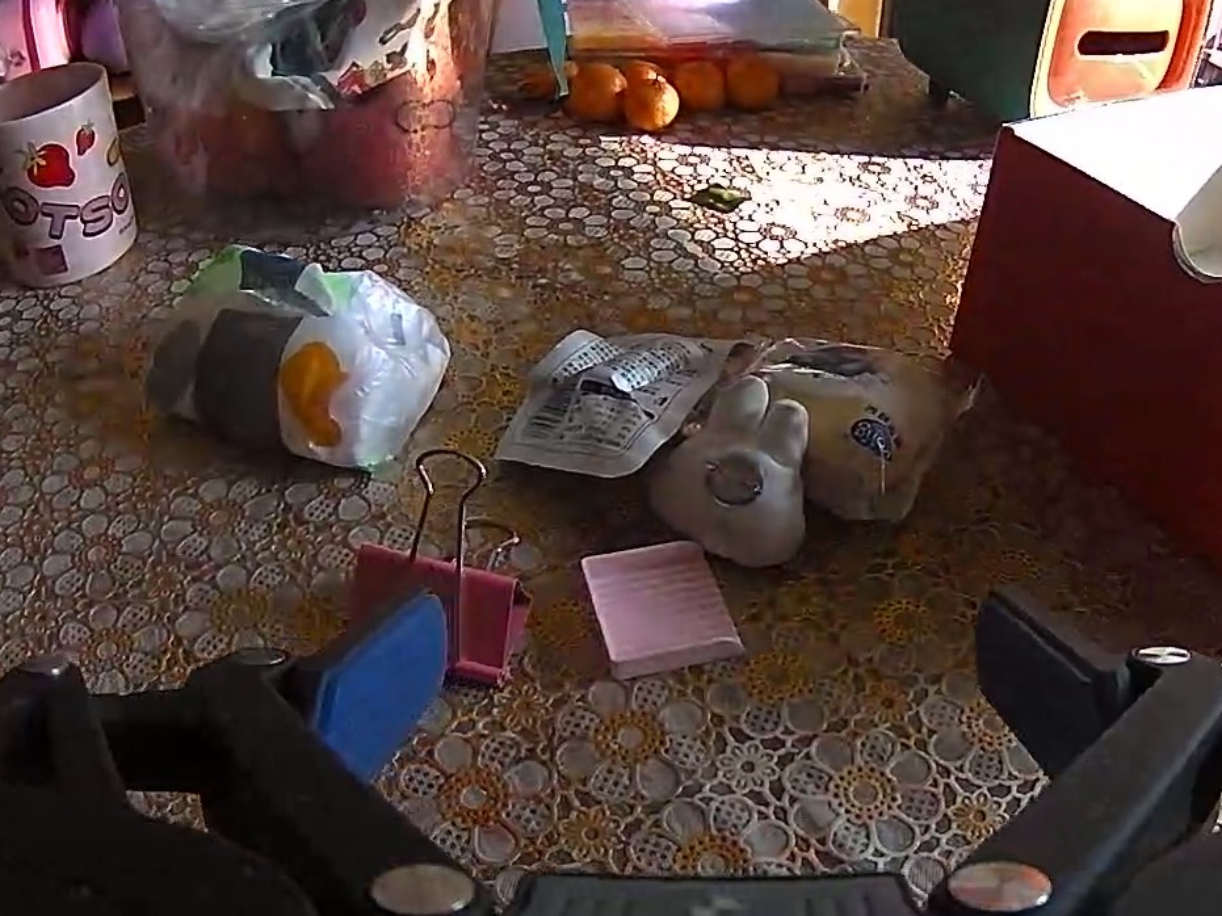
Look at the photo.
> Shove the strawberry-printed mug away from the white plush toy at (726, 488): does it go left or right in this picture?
left
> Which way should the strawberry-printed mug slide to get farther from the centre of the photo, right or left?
left
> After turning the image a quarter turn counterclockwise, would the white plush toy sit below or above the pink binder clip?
above
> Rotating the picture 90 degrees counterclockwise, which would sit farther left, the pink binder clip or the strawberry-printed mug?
the strawberry-printed mug
